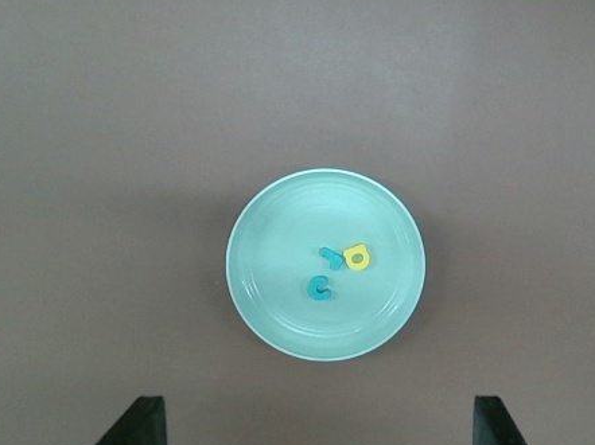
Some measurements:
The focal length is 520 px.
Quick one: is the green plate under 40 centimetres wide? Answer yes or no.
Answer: yes
